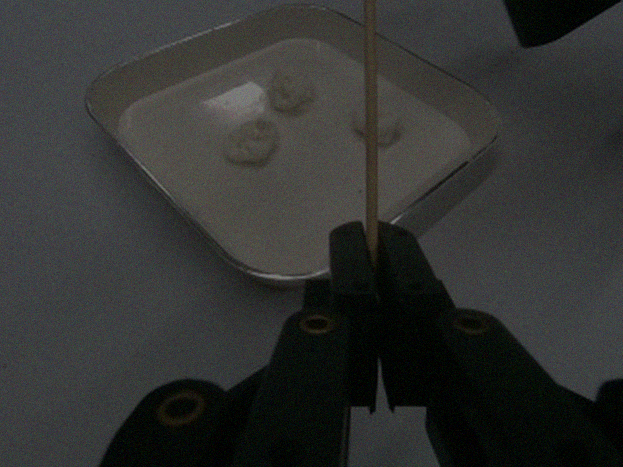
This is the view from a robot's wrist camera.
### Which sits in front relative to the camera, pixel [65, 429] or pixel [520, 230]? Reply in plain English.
Weighing pixel [65, 429] against pixel [520, 230] for camera distance, the nearer is pixel [65, 429].

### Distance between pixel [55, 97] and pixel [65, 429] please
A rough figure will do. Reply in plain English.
Pixel [65, 429] lies at a distance from pixel [55, 97] of about 165 millimetres.

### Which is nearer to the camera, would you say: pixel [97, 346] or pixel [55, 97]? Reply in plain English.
Comparing pixel [97, 346] with pixel [55, 97], the nearer to the camera is pixel [97, 346].

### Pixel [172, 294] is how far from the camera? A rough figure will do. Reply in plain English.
Pixel [172, 294] has a depth from the camera of 152 millimetres.

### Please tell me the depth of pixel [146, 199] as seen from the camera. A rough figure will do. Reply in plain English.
Looking through the camera, pixel [146, 199] is about 179 millimetres away.

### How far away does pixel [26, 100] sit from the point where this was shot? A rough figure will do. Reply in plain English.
The camera's distance to pixel [26, 100] comes out to 213 millimetres.

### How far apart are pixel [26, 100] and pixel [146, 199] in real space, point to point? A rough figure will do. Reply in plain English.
The distance of pixel [26, 100] from pixel [146, 199] is about 96 millimetres.

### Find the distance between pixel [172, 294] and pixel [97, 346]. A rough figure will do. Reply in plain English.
The straight-line distance between pixel [172, 294] and pixel [97, 346] is 28 millimetres.

